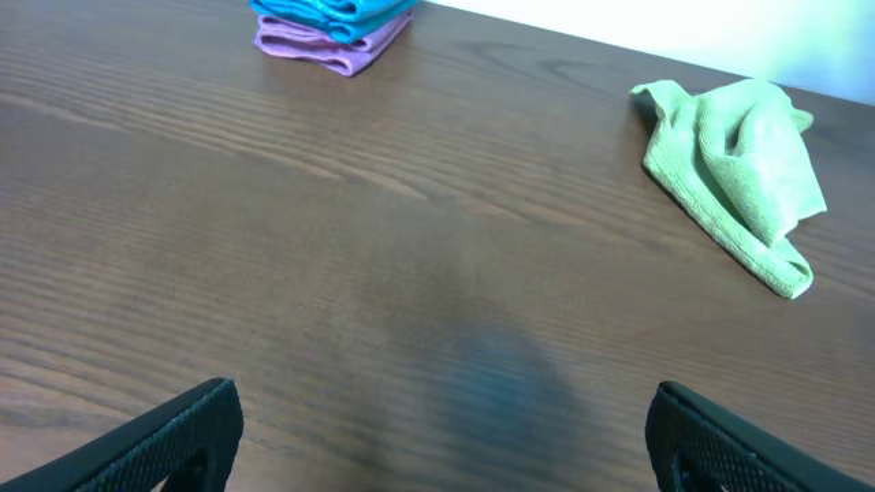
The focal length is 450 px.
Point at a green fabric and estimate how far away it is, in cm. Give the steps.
Location: (728, 161)
Edges: (674, 196), (814, 176)
Span in pixels = sqrt((814 - 674)**2 + (196 - 176)**2) = 141 px
Actual span ~ 11.2 cm
Depth = focal length * actual span / span in pixels = 450 * 11.2 / 141 = 35.7 cm
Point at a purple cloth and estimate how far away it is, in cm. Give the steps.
Location: (287, 40)
Edges: (260, 48), (389, 42)
Span in pixels = sqrt((389 - 260)**2 + (48 - 42)**2) = 129 px
Actual span ~ 12.2 cm
Depth = focal length * actual span / span in pixels = 450 * 12.2 / 129 = 42.6 cm
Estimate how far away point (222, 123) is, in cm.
34.0
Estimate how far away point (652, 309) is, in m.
0.29
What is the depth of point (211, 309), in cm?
23.8
